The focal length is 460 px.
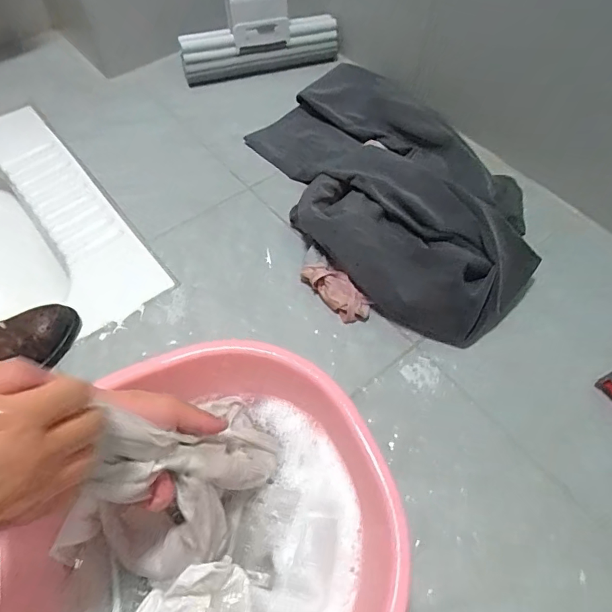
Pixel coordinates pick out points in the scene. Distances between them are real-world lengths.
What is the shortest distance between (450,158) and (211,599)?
2.345ft

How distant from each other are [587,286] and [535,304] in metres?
0.079

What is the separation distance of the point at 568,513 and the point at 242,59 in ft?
3.212

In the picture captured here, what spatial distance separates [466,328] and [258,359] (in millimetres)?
285

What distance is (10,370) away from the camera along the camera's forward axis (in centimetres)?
29.7

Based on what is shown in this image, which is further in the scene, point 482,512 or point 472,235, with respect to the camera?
point 472,235

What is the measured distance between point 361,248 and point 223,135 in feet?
1.433

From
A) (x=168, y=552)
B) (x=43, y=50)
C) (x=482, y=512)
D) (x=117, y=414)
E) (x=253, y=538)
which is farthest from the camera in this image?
(x=43, y=50)

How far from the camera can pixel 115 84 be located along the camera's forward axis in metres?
0.975

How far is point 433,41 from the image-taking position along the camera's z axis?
2.705ft

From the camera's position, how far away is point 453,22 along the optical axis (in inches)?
29.00

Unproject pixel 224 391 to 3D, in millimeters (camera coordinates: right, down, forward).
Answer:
(-95, 99, 539)

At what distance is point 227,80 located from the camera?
0.985 metres

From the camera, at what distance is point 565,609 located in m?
0.474

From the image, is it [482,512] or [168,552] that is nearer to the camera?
[168,552]

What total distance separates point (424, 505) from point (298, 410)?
189 mm

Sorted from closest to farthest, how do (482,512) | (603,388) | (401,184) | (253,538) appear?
(253,538)
(482,512)
(603,388)
(401,184)

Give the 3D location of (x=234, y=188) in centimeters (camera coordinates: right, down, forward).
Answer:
(-12.7, -20.9, 82.8)

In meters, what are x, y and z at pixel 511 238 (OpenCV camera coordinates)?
(0.307, -0.101, 0.693)

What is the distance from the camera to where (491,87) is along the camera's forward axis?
882mm

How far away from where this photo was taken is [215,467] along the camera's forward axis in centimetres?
40.1

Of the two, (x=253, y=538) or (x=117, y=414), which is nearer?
(x=117, y=414)

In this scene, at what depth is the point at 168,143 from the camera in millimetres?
902
